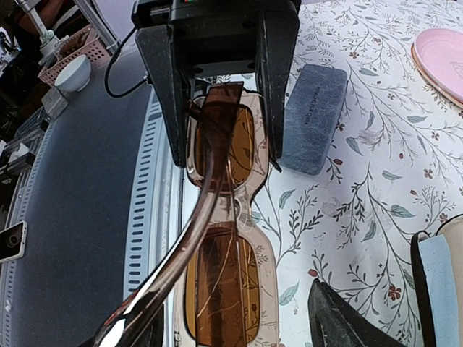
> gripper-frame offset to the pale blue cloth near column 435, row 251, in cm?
right: 19.6 centimeters, down: 5.7 centimeters, forward: 6.3 centimeters
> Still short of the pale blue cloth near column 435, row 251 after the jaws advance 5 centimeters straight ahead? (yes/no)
yes
